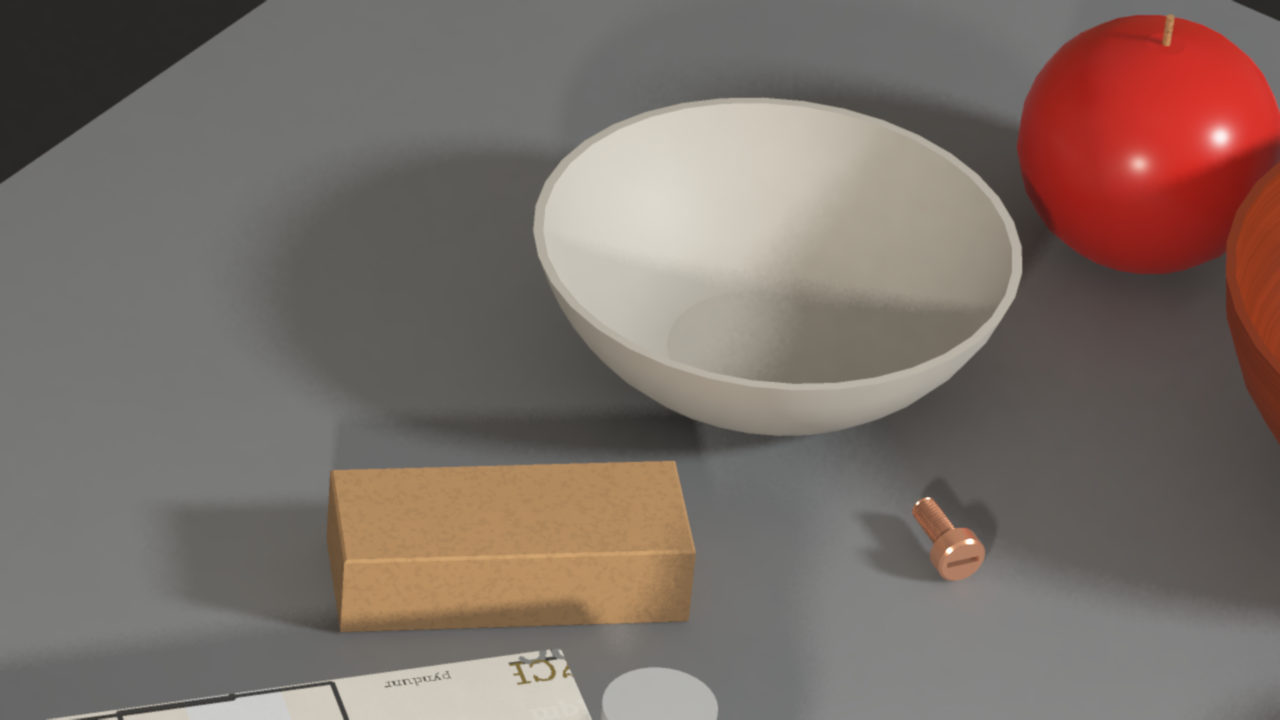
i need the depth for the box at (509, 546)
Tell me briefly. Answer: The camera sees the box at (509, 546) at a depth of 1.66 m.
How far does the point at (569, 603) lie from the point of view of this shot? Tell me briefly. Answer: The point at (569, 603) lies at roughly 1.67 m from the camera.
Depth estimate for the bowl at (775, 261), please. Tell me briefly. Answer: The bowl at (775, 261) sits 1.81 m from the camera.
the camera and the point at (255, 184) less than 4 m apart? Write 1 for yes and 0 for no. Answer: 1
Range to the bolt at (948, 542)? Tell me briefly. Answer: The depth of the bolt at (948, 542) is 1.69 m.
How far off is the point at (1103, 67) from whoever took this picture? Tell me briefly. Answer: The distance between the lens and the point at (1103, 67) is 1.79 m.
